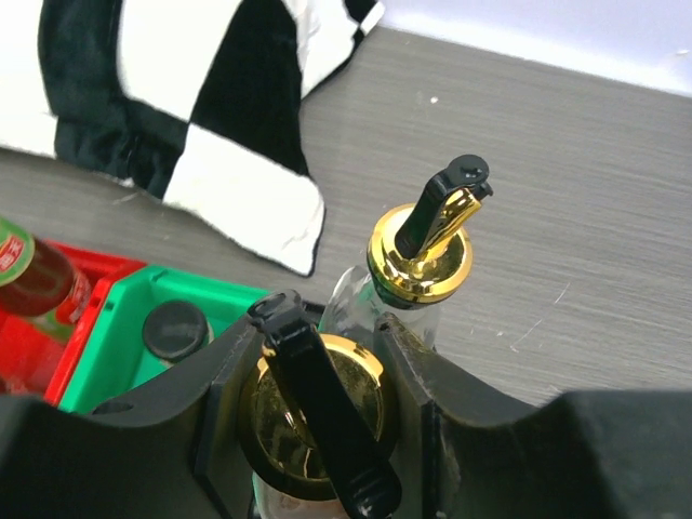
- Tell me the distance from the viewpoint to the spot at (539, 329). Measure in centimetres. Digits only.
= 43.8
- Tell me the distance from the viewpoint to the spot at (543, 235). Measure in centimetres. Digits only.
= 48.5
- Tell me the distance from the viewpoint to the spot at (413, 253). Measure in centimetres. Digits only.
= 14.4
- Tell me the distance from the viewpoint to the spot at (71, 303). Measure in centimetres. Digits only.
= 32.1
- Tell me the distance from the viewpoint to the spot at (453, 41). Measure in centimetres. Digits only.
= 60.0
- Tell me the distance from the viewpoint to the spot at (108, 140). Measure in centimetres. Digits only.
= 36.8
